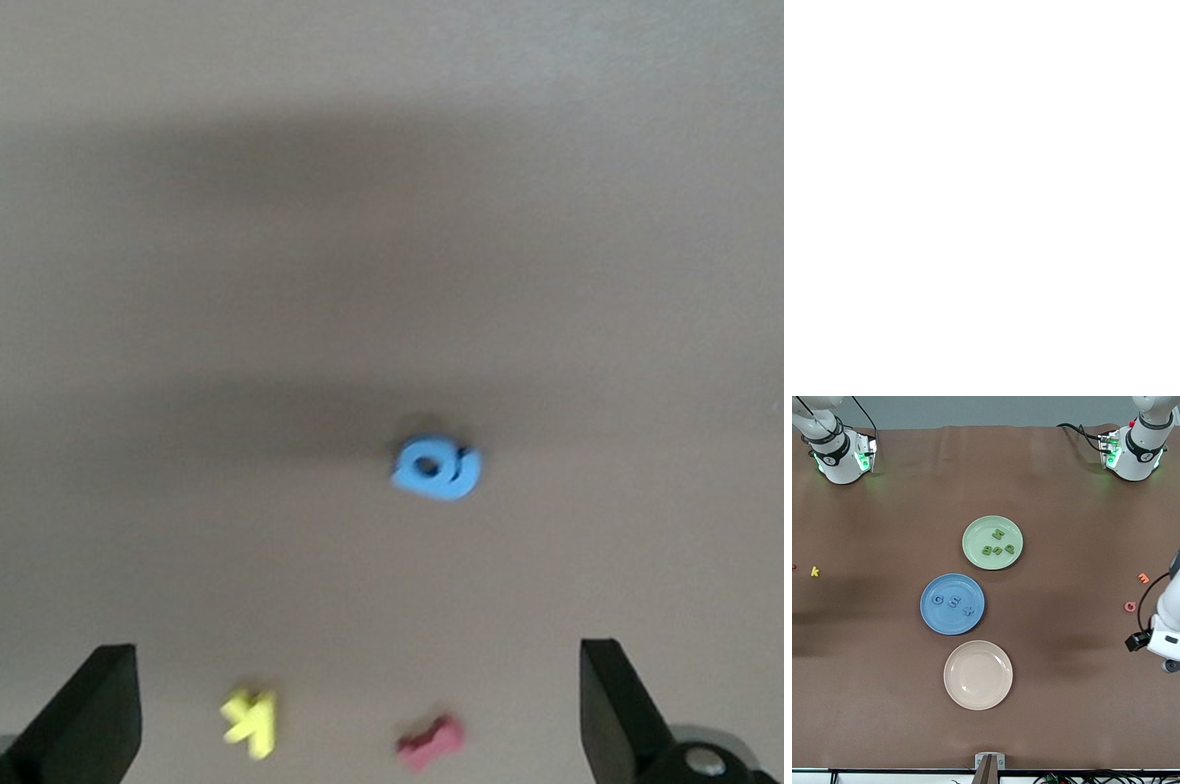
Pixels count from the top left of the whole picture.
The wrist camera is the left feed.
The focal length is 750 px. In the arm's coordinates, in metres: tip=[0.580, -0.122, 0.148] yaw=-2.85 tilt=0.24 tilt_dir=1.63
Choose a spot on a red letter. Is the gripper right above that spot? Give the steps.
Red letter: pixel (430, 744)
Going straight down, the gripper lands at: (398, 402)
Gap right in the picture ≈ 0.013 m
Gap up in the picture ≈ -0.175 m
Picture right, in the arm's axes = (cos(yaw), sin(yaw)) = (cos(-2.85), sin(-2.85)) = (-0.958, -0.287)
Picture up, in the arm's axes = (-sin(yaw), cos(yaw)) = (0.287, -0.958)
Move = gap right * picture right + gap up * picture up = 0.013 * (-0.958, -0.287) + (-0.175) * (0.287, -0.958) = (-0.063, 0.164) m
Target = tip + move = (0.580, -0.122) + (-0.063, 0.164) = (0.517, 0.042) m
Length of the move = sqrt((-0.063)^2 + 0.164^2) = 0.176 m
Lined up (within 0.02 m)? 0.176 >= 0.02, so no
